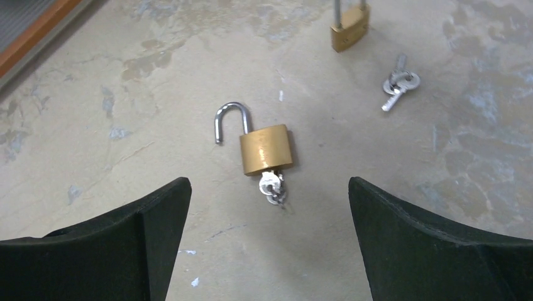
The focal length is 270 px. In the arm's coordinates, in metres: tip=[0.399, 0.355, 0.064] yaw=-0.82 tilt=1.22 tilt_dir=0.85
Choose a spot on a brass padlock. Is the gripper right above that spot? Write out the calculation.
Brass padlock: at (266, 149)
Where the gripper would land: (289, 197)
Offset right in the picture ≈ -0.012 m
Offset up in the picture ≈ 0.032 m
Picture right, in the arm's axes = (cos(yaw), sin(yaw)) = (cos(-0.82), sin(-0.82)) = (0.682, -0.731)
Picture up, in the arm's axes = (-sin(yaw), cos(yaw)) = (0.731, 0.682)
Move = offset right × picture right + offset up × picture up = -0.012 × (0.682, -0.731) + 0.032 × (0.731, 0.682) = (0.015, 0.031) m
Target = tip + move = (0.399, 0.355) + (0.015, 0.031) = (0.414, 0.386) m
Length of the move = √(0.015² + 0.031²) = 0.034 m
Lined up (within 0.02 m)? 0.034 ≥ 0.02, so no
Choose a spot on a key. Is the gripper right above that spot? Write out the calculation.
Key: at (273, 187)
Where the gripper would land: (289, 197)
Offset right in the picture ≈ -0.011 m
Offset up in the picture ≈ 0.007 m
Picture right, in the arm's axes = (cos(yaw), sin(yaw)) = (cos(-0.82), sin(-0.82)) = (0.682, -0.731)
Picture up, in the arm's axes = (-sin(yaw), cos(yaw)) = (0.731, 0.682)
Move = offset right × picture right + offset up × picture up = -0.011 × (0.682, -0.731) + 0.007 × (0.731, 0.682) = (-0.002, 0.013) m
Target = tip + move = (0.399, 0.355) + (-0.002, 0.013) = (0.397, 0.368) m
Length of the move = √((-0.002)² + 0.013²) = 0.013 m
Lined up (within 0.02 m)? 0.013 < 0.02, so yes
